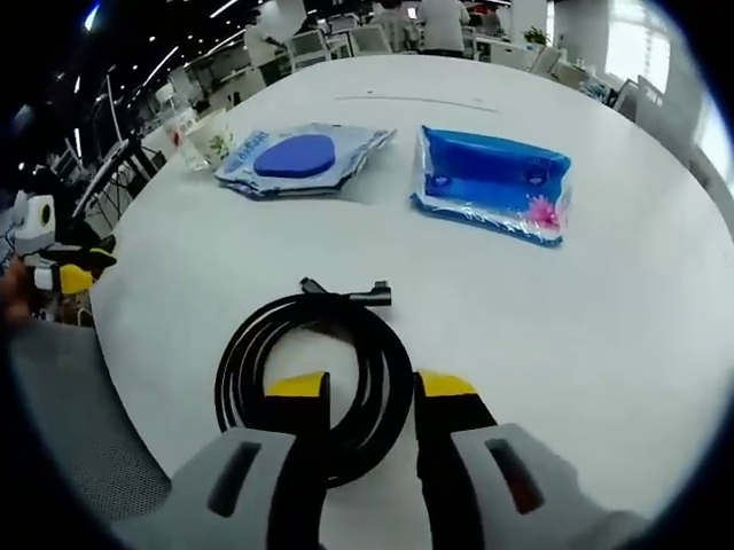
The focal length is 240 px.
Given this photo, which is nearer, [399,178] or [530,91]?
[399,178]

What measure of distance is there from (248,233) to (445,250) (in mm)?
168

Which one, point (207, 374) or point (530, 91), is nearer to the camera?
point (207, 374)

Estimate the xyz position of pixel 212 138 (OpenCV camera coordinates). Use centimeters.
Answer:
(-21.7, -18.3, 24.3)

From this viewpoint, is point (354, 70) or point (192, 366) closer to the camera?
point (192, 366)

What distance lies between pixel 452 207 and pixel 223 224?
218mm

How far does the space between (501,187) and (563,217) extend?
63 mm

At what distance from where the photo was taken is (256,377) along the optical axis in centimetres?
12.4

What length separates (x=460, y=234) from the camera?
0.540ft

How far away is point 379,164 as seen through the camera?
0.22 m

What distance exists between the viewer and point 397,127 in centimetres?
26.3

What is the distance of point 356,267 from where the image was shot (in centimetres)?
16.2

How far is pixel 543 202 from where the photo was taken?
0.16 metres

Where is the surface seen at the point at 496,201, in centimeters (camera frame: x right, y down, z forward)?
(9.8, -5.5, 16.8)

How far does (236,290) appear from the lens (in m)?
0.17

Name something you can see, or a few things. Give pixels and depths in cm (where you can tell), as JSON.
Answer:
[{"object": "blue circle", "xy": [301, 157], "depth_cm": 23.3}, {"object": "blue packet", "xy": [496, 185], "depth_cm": 17.1}, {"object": "black cable", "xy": [313, 369]}]

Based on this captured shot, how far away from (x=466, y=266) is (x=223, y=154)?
13.47 inches

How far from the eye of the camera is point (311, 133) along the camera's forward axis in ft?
0.85
